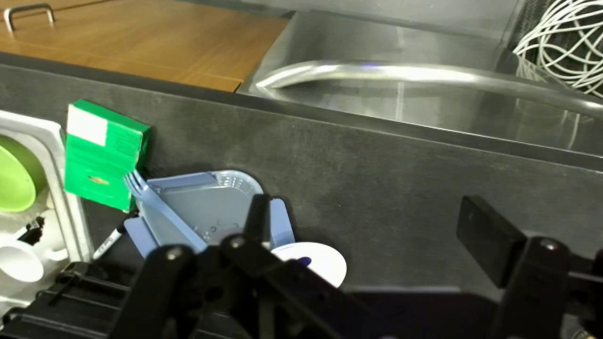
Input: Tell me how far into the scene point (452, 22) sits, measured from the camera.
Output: 108.9 cm
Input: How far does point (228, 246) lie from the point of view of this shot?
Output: 11.0 cm
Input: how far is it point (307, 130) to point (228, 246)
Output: 28.0 cm
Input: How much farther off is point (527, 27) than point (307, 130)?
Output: 70.0 cm
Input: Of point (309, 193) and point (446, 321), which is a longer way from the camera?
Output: point (309, 193)
